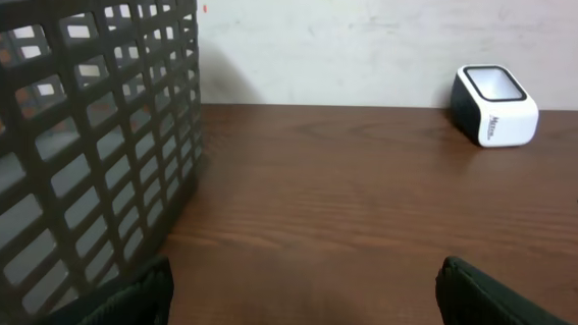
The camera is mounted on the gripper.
Of the surface at column 72, row 211 and the surface at column 340, row 188, the one nearer the lens is the surface at column 72, row 211.
In camera coordinates, the surface at column 552, row 223 has a depth of 34.3 cm.
Between the surface at column 5, row 130 and the surface at column 248, row 155, the object deeper in the scene is the surface at column 248, row 155.
